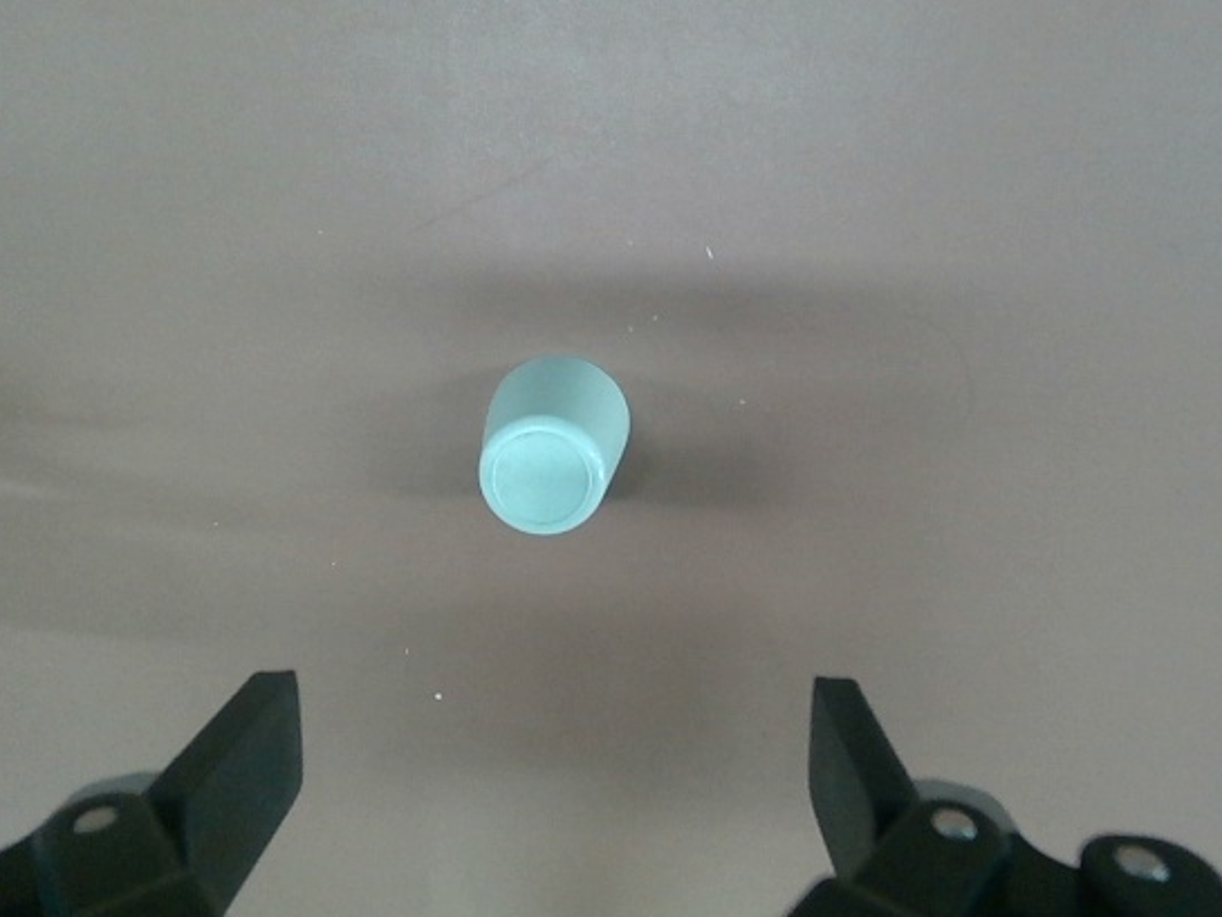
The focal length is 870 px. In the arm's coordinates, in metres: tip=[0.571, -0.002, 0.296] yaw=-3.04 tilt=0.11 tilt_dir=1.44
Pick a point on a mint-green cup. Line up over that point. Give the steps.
Mint-green cup: pixel (559, 418)
Where the gripper would land: (608, 373)
Error right in the picture ≈ -0.020 m
Error up in the picture ≈ -0.004 m
Picture right, in the arm's axes = (cos(yaw), sin(yaw)) = (cos(-3.04), sin(-3.04)) = (-0.995, -0.101)
Picture up, in the arm's axes = (-sin(yaw), cos(yaw)) = (0.101, -0.995)
Move = error right × picture right + error up × picture up = -0.020 × (-0.995, -0.101) + (-0.004) × (0.101, -0.995) = (0.019, 0.006) m
New position = tip + move = (0.571, -0.002) + (0.019, 0.006) = (0.590, 0.004) m
Distance to move = √(0.019² + 0.006²) = 0.01992 m
Lined up before the move (within 0.02 m)? 0.01992 < 0.02, so yes
